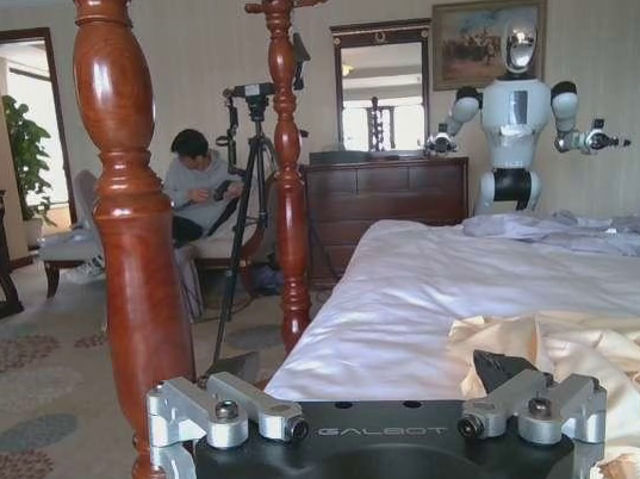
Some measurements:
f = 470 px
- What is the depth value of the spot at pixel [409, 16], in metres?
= 3.500
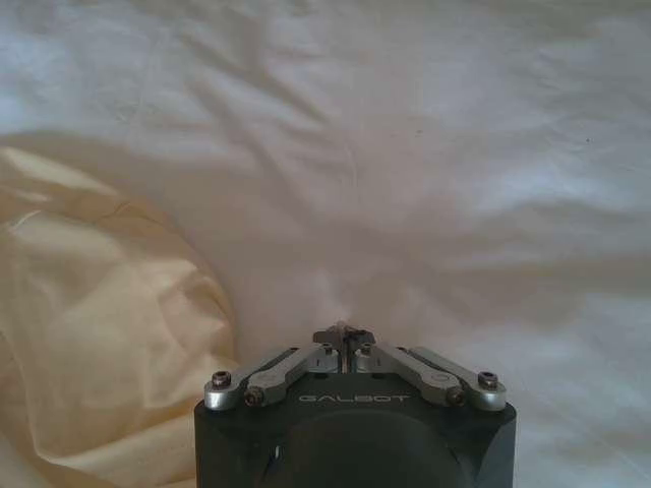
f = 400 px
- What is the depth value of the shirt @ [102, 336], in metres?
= 0.212
